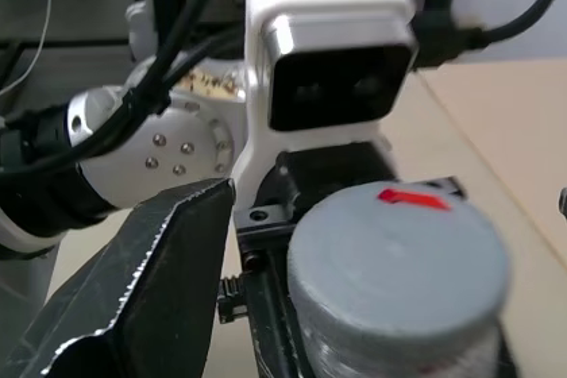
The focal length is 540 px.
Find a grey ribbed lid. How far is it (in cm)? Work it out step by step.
Position in the image: (402, 280)
Endpoints: (289, 271), (509, 271)
Size in the image = 509 - 289 = 220 px
True size: about 4.2 cm
Distance = focal length * true size / size in the image = 540 * 4.2 / 220 = 10.3 cm
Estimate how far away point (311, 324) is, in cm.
9.9
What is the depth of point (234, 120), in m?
0.23
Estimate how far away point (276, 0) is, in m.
0.14
